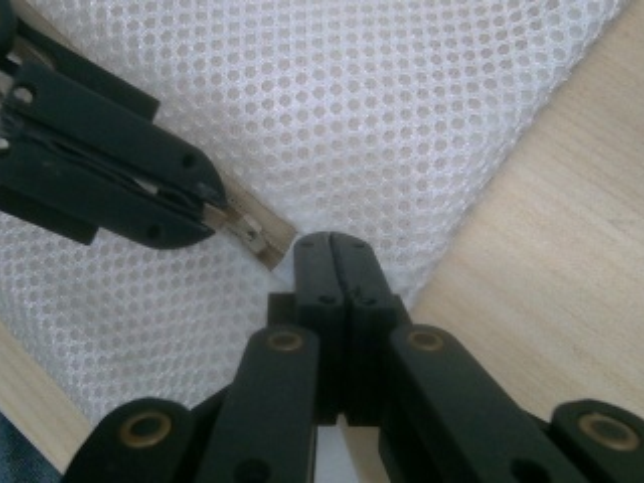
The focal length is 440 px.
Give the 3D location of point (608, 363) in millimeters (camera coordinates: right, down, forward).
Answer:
(68, 29, 108)

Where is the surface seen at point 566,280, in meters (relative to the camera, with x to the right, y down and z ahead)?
(0.059, 0.009, 0.110)

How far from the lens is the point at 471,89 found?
4.33 inches

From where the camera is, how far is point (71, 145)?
0.07 metres

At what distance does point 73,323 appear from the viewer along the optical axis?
0.11m

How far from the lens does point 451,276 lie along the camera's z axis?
112 millimetres

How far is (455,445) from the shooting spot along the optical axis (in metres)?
0.05

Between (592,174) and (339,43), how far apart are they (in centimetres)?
7.0

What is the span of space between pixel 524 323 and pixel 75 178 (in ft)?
0.34

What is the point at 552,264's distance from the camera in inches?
4.34

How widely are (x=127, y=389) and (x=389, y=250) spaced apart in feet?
0.25

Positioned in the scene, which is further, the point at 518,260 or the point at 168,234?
the point at 518,260

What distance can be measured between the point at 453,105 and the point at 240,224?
0.198ft

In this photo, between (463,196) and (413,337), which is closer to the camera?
(413,337)

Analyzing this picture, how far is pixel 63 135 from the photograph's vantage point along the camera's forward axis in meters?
0.07

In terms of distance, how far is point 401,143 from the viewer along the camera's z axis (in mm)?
109

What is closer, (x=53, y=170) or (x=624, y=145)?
(x=53, y=170)

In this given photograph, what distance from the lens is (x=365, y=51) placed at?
0.369ft

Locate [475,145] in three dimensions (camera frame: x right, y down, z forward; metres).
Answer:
(0.036, -0.023, 0.107)

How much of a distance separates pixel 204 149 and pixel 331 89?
37 millimetres

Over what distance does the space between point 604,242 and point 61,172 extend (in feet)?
0.39
